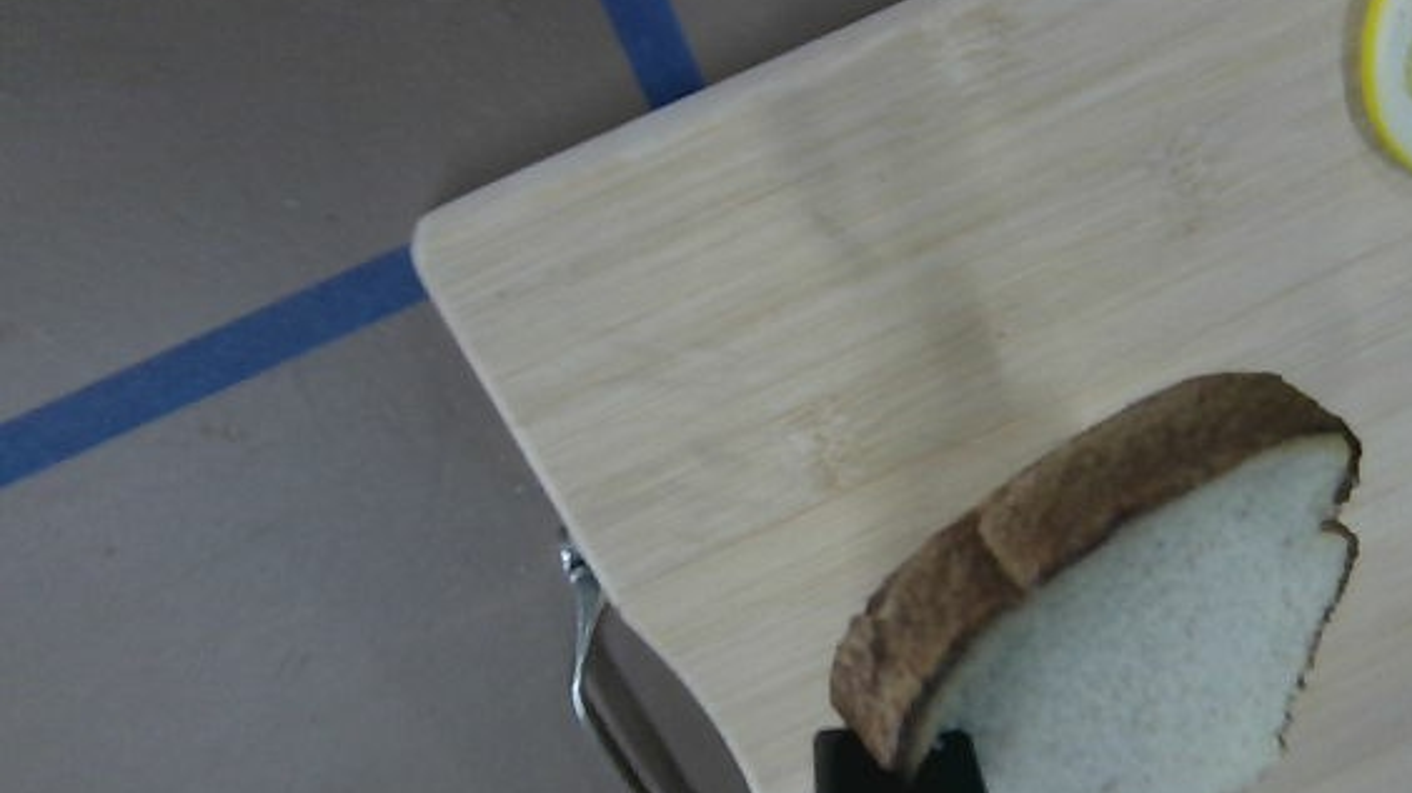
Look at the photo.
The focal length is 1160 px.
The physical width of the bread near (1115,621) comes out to six centimetres.
